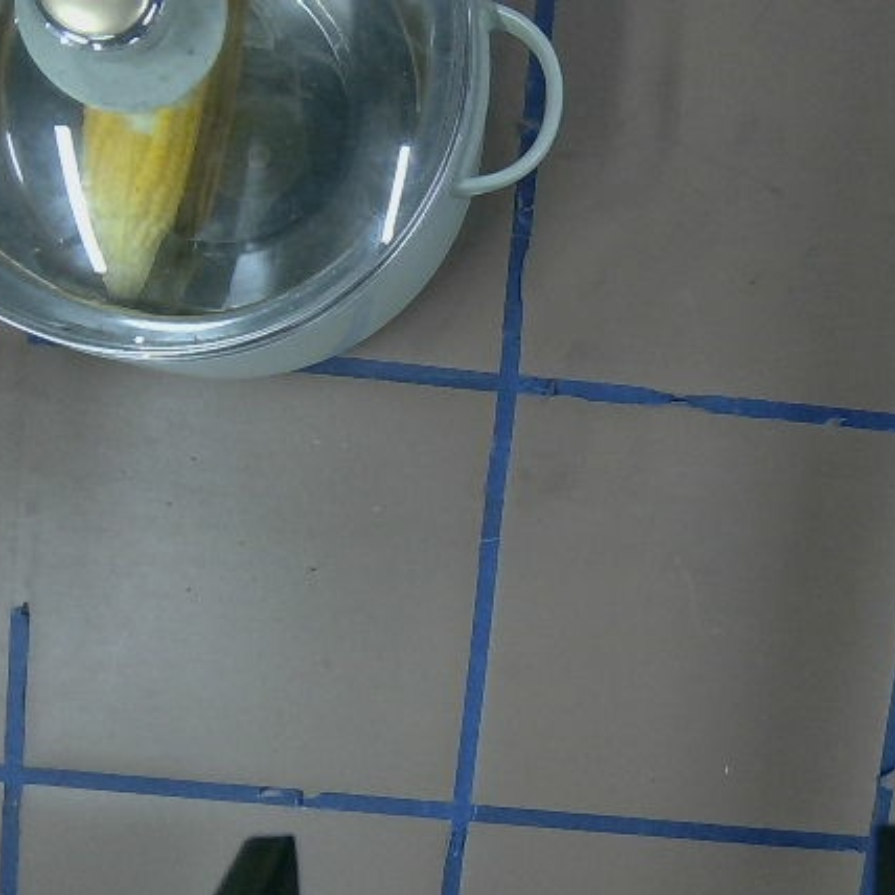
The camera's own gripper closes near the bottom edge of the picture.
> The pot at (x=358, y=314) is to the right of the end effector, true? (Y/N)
N.
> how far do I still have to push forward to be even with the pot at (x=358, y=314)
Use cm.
26.2
